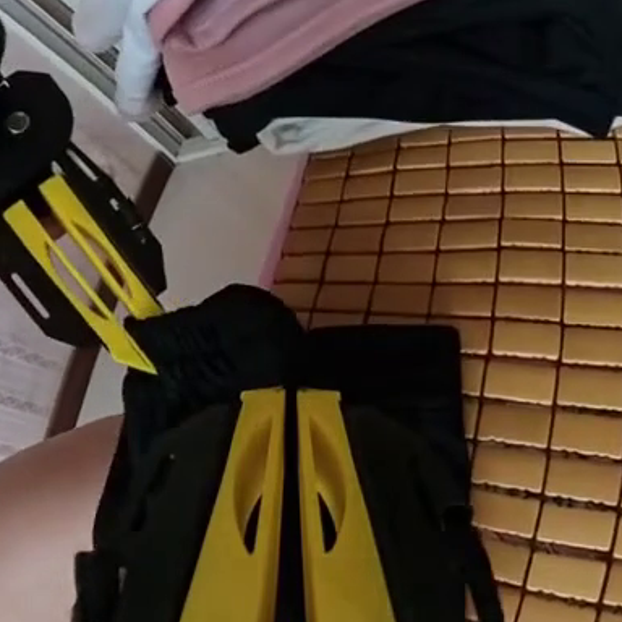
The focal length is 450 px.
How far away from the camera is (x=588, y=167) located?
0.853 feet

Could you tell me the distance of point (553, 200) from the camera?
26.3 cm

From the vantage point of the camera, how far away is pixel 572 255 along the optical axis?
24.2cm

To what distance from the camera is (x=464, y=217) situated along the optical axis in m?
0.29

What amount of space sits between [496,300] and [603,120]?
0.16m

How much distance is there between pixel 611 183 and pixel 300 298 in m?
0.23

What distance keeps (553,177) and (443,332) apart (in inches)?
5.13

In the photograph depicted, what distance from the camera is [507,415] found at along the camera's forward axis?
0.737 feet

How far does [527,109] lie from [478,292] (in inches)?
5.89

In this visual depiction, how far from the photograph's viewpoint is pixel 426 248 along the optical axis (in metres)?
0.29

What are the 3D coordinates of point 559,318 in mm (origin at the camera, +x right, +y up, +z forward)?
(138, 0, 231)

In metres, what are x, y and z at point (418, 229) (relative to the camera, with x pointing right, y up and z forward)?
(0.073, 0.056, 0.302)

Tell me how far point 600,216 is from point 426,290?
11.8 cm

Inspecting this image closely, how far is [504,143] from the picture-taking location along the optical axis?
300 mm

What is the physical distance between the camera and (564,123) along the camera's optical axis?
0.925 feet

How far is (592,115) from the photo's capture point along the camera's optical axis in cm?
27.0

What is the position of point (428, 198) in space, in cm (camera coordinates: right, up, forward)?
(8.2, 8.0, 31.0)
